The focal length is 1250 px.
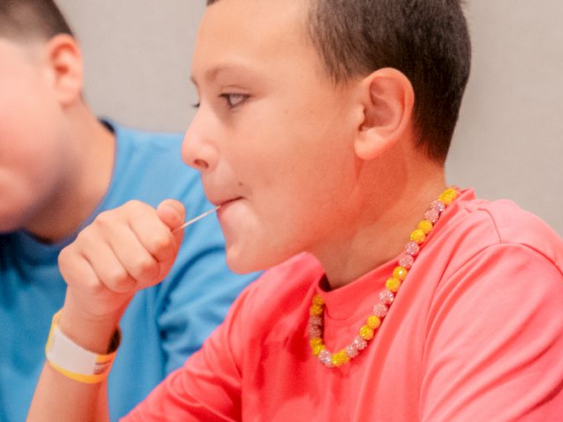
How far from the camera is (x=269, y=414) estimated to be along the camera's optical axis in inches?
40.5

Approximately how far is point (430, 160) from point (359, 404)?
21 centimetres

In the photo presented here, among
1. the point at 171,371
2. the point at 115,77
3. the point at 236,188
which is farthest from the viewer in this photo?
the point at 115,77

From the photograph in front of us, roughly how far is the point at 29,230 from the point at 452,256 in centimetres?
79

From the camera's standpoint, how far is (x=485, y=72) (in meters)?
1.78

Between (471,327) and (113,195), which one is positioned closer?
(471,327)

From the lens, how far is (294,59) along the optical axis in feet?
3.15

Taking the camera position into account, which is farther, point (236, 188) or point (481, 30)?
point (481, 30)

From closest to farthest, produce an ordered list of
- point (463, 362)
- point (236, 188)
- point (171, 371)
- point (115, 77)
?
point (463, 362)
point (236, 188)
point (171, 371)
point (115, 77)

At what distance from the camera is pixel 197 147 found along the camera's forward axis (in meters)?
0.98

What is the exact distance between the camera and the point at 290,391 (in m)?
1.01

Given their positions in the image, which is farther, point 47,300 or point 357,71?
point 47,300

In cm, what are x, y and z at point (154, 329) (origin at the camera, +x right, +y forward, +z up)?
(-14, 144, -13)

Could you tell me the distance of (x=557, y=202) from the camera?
180cm

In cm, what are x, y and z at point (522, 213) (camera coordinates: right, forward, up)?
(18, 94, 0)

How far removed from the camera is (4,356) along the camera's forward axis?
1.58 meters

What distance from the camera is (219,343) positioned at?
3.59 feet

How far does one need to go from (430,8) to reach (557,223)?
857mm

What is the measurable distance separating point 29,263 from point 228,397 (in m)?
0.58

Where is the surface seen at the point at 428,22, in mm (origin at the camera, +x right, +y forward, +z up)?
(120, 1014, 154)

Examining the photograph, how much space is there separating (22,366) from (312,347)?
0.67 metres

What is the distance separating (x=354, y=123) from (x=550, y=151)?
2.89 ft

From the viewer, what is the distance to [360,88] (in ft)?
3.20
